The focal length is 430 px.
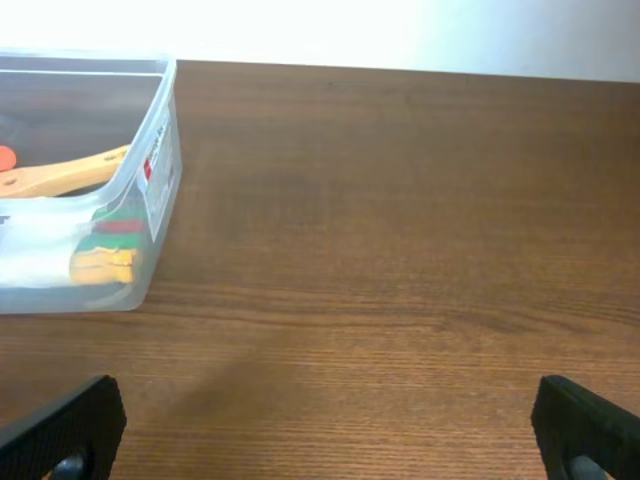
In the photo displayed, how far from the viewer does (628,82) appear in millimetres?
598

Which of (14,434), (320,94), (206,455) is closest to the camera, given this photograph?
(14,434)

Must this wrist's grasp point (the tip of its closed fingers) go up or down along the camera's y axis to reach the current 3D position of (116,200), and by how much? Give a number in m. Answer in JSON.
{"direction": "up", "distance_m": 0.053}

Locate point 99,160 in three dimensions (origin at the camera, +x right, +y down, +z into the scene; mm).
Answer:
(-174, -62, 340)

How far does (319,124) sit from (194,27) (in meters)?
0.23

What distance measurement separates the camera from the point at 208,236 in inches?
12.91

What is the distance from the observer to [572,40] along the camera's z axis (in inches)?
22.03

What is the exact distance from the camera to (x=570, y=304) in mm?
297

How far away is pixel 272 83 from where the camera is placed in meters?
0.53

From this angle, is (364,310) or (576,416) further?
(364,310)

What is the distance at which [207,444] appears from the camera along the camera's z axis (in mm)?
218

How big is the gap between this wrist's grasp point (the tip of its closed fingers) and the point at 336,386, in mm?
158

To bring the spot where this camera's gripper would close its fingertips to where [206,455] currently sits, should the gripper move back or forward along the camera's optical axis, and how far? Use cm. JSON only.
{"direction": "forward", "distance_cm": 11.9}

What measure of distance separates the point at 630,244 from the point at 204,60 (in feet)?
1.71

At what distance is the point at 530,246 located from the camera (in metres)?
0.34

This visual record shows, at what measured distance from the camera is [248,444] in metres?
0.22

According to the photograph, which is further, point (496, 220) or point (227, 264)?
point (496, 220)

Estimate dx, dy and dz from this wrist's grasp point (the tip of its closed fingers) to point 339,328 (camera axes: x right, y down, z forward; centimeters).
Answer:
(1.2, 2.1, 17.8)

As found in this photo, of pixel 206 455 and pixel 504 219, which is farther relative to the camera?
pixel 504 219

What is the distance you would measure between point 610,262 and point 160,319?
0.33m

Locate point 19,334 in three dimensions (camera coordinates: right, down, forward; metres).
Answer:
(-0.180, 0.056, 0.258)

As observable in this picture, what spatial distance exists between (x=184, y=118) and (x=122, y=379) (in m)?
0.30

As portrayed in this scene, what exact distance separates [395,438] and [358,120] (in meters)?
0.34

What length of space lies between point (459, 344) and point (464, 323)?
0.02 meters

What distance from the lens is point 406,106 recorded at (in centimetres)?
50.5

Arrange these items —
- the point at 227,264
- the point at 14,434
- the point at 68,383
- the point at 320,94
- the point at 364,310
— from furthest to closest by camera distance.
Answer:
the point at 320,94
the point at 227,264
the point at 364,310
the point at 68,383
the point at 14,434

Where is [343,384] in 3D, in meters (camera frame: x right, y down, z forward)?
(0.013, 0.082, 0.246)
